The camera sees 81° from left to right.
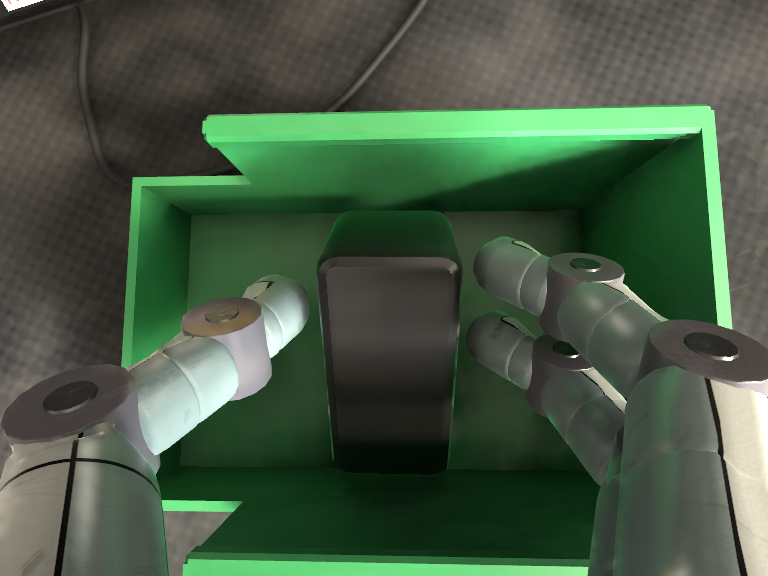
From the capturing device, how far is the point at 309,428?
17.0 cm

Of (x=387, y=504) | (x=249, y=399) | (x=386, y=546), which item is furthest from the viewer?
(x=249, y=399)

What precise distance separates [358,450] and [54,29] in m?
0.220

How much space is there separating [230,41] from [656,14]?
17.9 cm

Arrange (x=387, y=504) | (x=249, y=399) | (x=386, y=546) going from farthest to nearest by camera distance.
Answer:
(x=249, y=399), (x=387, y=504), (x=386, y=546)

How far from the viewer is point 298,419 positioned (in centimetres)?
17.0

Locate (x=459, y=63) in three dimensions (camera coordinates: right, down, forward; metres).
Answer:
(0.031, -0.093, 0.186)

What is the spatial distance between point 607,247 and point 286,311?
0.354 feet

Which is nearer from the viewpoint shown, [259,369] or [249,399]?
[259,369]

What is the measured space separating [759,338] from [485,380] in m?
0.105

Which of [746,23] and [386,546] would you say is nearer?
[386,546]

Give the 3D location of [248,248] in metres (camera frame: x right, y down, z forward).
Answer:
(-0.054, -0.016, 0.178)

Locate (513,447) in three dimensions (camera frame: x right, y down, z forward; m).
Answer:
(0.048, 0.059, 0.166)

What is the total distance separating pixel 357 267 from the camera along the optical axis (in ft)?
0.346

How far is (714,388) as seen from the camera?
62 mm

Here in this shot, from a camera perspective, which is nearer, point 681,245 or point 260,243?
point 681,245

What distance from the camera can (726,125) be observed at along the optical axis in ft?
0.586

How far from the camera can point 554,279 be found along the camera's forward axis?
100mm

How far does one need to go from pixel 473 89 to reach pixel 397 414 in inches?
5.34

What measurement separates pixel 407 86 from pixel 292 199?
7.2 centimetres

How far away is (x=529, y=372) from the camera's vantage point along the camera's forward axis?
0.114 metres

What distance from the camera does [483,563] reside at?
0.095 metres

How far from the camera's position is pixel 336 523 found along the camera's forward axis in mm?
118
